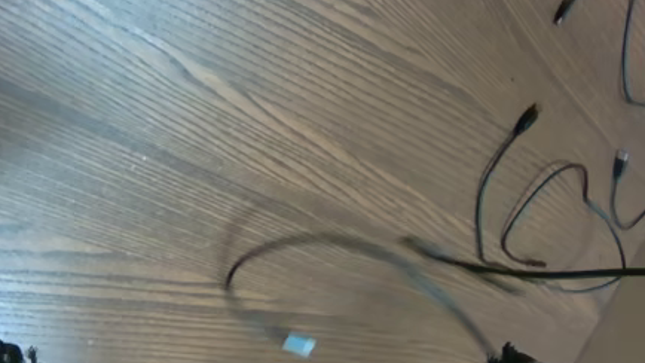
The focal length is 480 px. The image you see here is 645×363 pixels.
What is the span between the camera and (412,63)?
494 millimetres

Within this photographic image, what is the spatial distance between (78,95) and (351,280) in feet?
1.10

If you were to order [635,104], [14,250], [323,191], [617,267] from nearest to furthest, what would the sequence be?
[14,250] < [323,191] < [635,104] < [617,267]

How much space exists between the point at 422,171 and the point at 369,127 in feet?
0.33

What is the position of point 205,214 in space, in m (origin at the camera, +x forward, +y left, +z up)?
(0.408, 0.101, -0.029)

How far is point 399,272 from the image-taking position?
57.4cm

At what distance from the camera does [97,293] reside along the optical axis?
370 millimetres

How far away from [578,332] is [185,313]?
2.503 ft

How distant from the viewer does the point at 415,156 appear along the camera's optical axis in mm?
533

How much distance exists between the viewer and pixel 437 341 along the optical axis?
0.66 meters

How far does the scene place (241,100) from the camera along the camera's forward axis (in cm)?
39.8

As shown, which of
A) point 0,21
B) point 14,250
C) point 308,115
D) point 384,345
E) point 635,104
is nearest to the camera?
point 0,21

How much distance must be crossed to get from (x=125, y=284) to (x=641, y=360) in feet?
2.90

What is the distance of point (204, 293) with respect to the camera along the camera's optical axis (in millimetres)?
429

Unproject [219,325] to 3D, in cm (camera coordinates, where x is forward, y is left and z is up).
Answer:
(44.8, 9.9, -13.7)

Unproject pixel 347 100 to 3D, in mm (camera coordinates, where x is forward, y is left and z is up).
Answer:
(460, -21, 75)

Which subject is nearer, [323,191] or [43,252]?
[43,252]

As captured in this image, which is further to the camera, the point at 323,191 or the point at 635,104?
the point at 635,104

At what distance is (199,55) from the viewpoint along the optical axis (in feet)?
1.21

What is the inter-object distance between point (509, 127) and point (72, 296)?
513mm

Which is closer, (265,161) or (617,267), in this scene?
(265,161)

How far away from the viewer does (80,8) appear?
31.1cm

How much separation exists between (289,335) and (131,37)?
33.0cm
